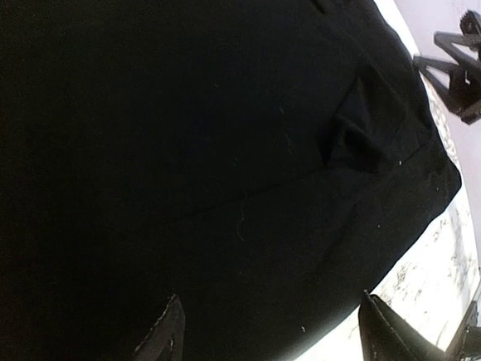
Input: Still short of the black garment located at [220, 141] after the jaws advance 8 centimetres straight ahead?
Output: Yes.
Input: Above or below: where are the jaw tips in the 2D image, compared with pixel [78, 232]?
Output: Below.
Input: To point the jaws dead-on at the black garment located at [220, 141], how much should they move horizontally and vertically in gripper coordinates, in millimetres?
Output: Left: 34 millimetres and up: 25 millimetres.
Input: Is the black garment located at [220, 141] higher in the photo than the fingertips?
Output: Yes.
